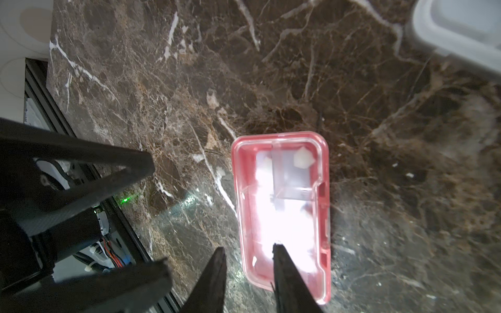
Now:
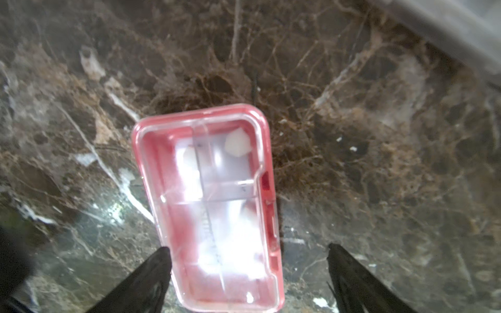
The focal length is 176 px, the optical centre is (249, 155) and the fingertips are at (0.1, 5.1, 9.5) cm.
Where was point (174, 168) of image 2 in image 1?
[254, 171]
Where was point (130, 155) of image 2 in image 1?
[225, 158]
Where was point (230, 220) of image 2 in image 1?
[290, 215]
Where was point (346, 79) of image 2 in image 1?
[404, 114]
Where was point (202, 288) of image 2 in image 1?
[263, 265]
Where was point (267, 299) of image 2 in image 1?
[314, 290]
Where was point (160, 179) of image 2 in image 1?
[244, 177]
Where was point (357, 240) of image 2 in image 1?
[413, 265]
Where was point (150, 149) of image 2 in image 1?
[241, 156]
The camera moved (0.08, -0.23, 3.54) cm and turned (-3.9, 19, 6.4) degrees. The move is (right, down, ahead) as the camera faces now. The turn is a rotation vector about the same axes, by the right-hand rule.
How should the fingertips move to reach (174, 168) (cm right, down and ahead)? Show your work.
Same point in image 1: (254, 171)
Lens distortion: small
With the camera's turn undone = (254, 171) rotated by (3.9, -19, -6.4) degrees = (195, 162)
Parallax in x = 195 - 174 = 21 px
Pixels from centre = 195 - 249 = -54 px
Depth = (focal length · move right - pixels from centre · move ahead) / parallax = (176 · 0.08 - (-54) · 3.54) / 21 = (14.08 - (-191.16)) / 21 = 205.24 / 21 = 9.8 cm
Right of the camera = (x - centre x) · depth / focal length = (174 - 249) · 9.8 / 176 = -4.2 cm
Down from the camera = (y - centre y) · depth / focal length = (168 - 155) · 9.8 / 176 = 0.7 cm
Offset = (right, down, depth) - fingertips = (-4.2, 0.7, 9.8) - (0.1, 5.1, 9.5) = (-4.3, -4.4, 0.3) cm
If I closed now, would that point be between the fingertips? no
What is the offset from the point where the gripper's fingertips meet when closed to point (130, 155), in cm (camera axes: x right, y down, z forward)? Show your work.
Same point in image 1: (225, 158)
Lens distortion: small
With the camera's turn undone = (225, 158) rotated by (3.9, -19, -6.4) degrees = (160, 152)
Parallax in x = 160 - 130 = 30 px
Pixels from centre = 160 - 249 = -89 px
Depth = (focal length · move right - pixels from centre · move ahead) / parallax = (176 · 0.08 - (-89) · 3.54) / 30 = (14.08 - (-315.06)) / 30 = 329.14 / 30 = 11.0 cm
Right of the camera = (x - centre x) · depth / focal length = (130 - 249) · 11.0 / 176 = -7.4 cm
Down from the camera = (y - centre y) · depth / focal length = (155 - 155) · 11.0 / 176 = 0.0 cm
Offset = (right, down, depth) - fingertips = (-7.4, 0.0, 11.0) - (0.1, 5.1, 9.5) = (-7.5, -5.1, 1.5) cm
If I closed now, would that point be between the fingertips? no
